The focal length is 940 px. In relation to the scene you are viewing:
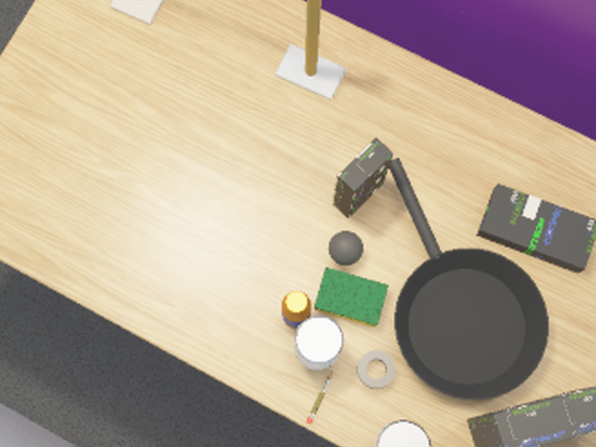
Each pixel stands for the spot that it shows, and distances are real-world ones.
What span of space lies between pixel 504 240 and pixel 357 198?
0.25m

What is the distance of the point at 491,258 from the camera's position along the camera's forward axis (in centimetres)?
151.1

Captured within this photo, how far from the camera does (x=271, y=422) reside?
7.408 ft

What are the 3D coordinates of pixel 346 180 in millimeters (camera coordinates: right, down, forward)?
(72, -63, 1399)

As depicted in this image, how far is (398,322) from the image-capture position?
1484mm

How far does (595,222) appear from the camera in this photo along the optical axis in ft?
4.99

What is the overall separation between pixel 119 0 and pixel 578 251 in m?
0.88

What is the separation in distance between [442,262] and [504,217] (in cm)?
12.3

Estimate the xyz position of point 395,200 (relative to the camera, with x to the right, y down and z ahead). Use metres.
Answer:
(0.161, -0.037, 1.569)

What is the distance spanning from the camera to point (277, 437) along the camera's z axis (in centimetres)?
225.0

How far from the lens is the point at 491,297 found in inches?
60.14

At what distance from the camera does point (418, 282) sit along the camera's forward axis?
4.974 ft

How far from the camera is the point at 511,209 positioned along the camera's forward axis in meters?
1.53

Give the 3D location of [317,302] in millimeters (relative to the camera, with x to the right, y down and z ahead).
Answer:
(31, 126, 1495)

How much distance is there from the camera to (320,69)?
1.61 meters
